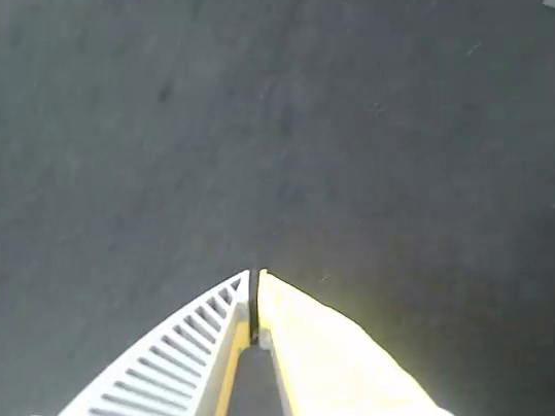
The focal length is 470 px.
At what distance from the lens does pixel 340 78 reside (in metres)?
0.226

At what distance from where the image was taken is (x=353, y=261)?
196 mm

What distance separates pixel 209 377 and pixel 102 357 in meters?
0.117

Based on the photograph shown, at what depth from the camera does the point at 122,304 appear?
7.71 inches

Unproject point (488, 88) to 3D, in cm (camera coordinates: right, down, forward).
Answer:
(9.8, -5.6, 22.0)

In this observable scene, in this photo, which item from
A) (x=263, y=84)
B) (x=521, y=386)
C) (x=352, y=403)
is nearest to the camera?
(x=352, y=403)

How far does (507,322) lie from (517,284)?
16 millimetres

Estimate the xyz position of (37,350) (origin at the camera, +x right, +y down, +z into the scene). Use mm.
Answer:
(-98, 58, 191)

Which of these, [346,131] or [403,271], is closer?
[403,271]

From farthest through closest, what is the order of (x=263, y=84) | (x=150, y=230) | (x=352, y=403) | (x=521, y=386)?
(x=263, y=84), (x=150, y=230), (x=521, y=386), (x=352, y=403)

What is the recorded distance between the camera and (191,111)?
22.5 cm

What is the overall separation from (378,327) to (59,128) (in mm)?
174

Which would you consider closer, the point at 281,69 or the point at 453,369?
the point at 453,369

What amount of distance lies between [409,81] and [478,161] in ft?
0.163

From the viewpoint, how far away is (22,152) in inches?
8.80

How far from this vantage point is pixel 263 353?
0.184m

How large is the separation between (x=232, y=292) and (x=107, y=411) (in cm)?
4.5

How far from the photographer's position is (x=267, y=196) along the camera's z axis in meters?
0.208

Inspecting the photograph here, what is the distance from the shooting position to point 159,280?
19.8 cm

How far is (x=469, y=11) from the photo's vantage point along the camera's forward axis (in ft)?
0.770

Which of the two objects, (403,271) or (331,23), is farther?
(331,23)

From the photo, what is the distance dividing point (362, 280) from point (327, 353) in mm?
99

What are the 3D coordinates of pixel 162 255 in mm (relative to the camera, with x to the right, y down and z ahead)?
(-50, 21, 202)
